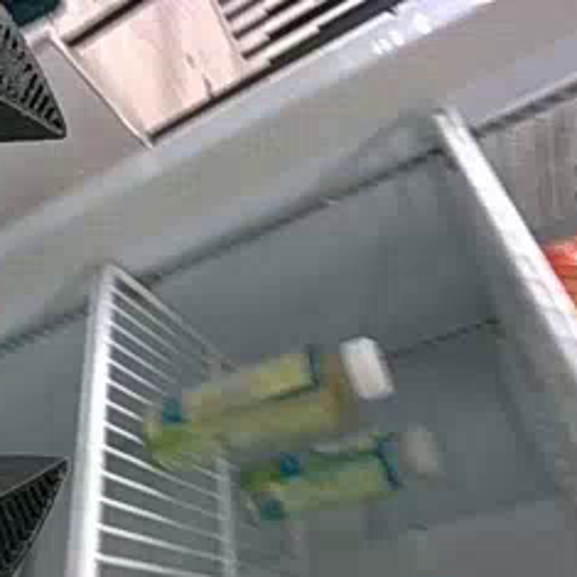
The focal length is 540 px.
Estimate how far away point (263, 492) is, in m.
0.480
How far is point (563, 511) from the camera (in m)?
0.495
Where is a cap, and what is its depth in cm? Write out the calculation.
Pixel: (364, 362)
Edges: (357, 341), (375, 396)
Size in the image = sqrt((375 - 357)**2 + (396 - 341)**2) = 58 px
Physical size ~ 3.8 cm
Distance = focal length * physical size / size in the image = 540 * 3.8 / 58 = 35.4 cm
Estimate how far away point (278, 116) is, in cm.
36.1
